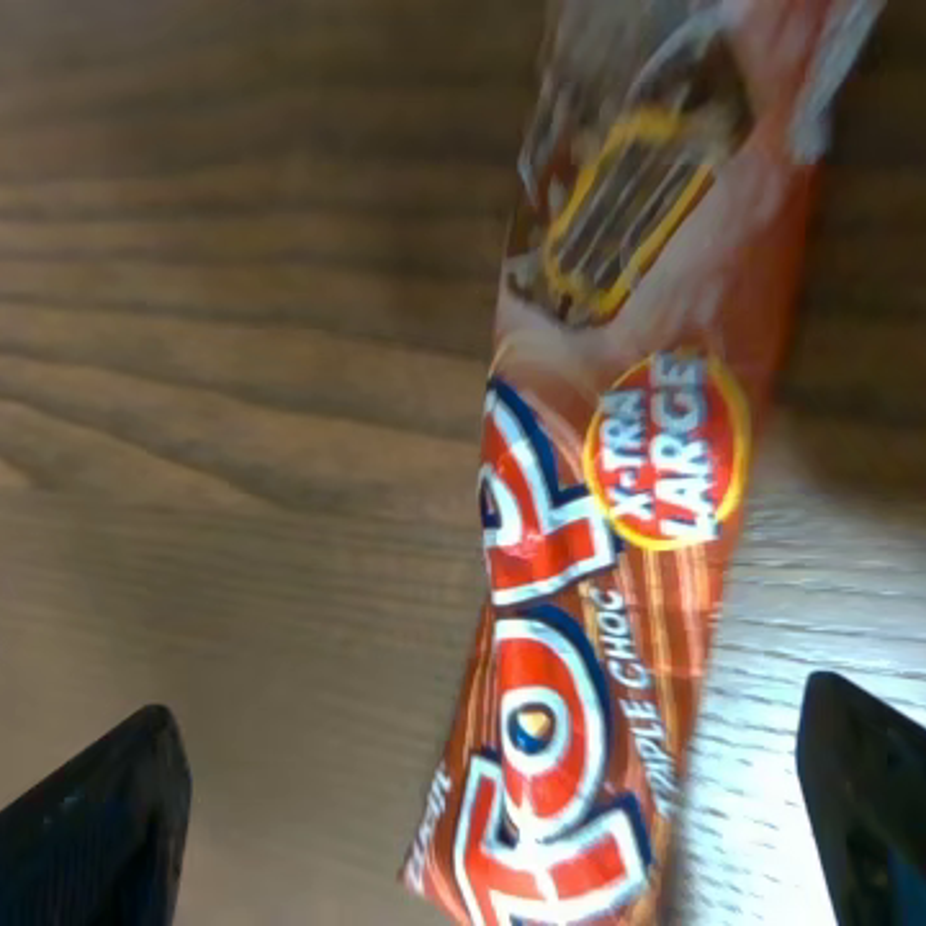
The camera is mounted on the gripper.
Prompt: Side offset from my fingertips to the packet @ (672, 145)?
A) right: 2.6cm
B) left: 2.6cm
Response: A)

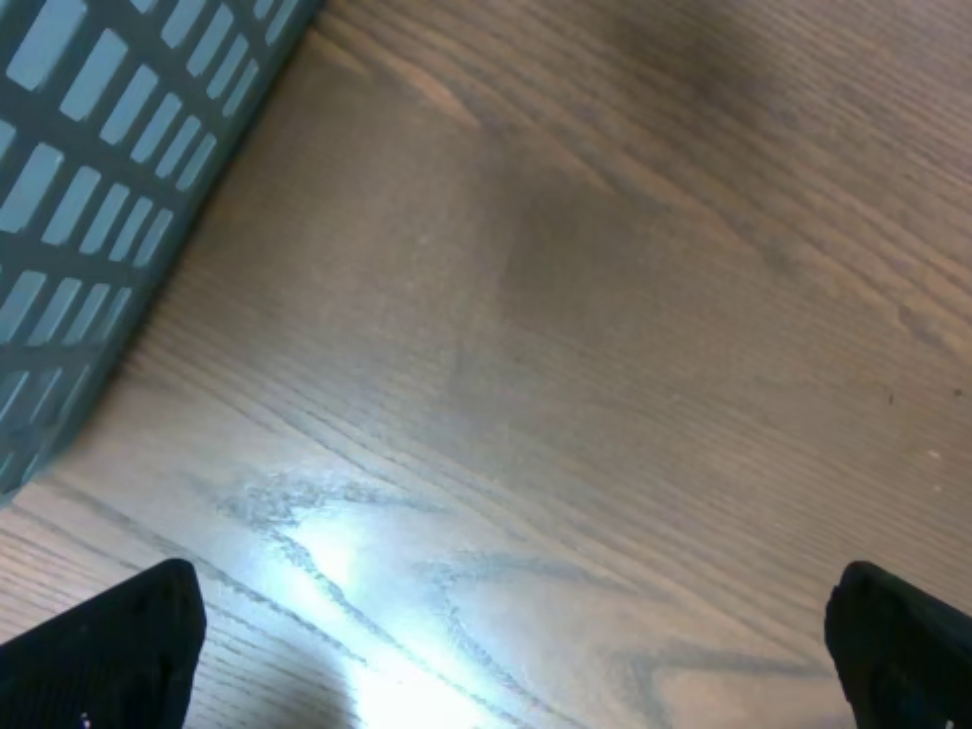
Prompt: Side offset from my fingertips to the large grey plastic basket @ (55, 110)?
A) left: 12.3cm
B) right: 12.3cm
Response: A)

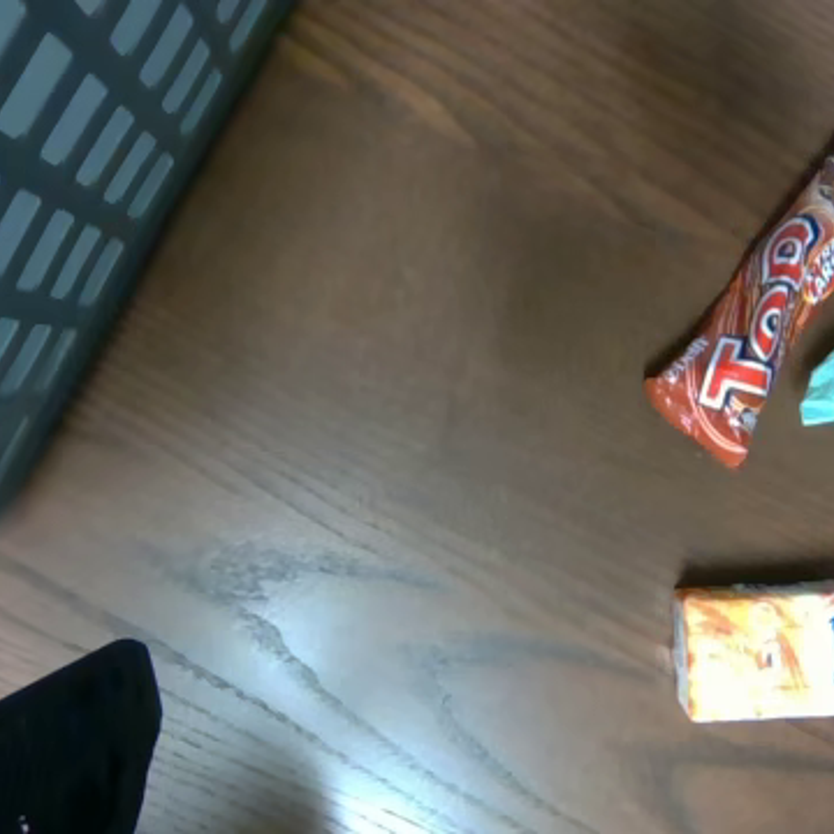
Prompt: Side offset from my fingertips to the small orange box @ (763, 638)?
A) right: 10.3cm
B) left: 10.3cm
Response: A)

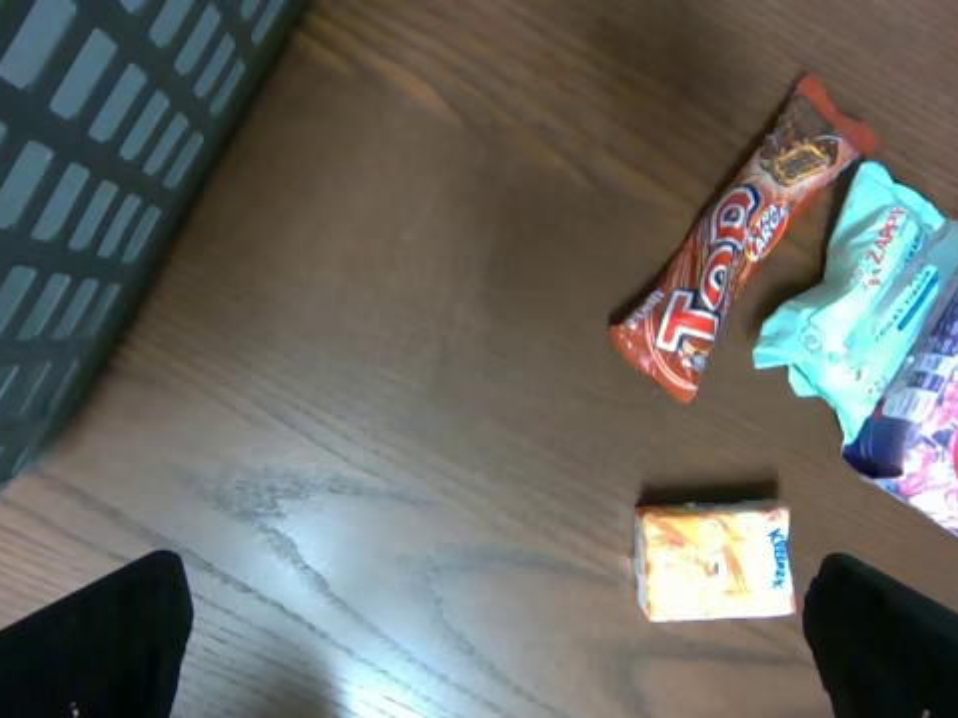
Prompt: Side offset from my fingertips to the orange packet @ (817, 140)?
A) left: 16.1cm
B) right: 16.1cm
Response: B)

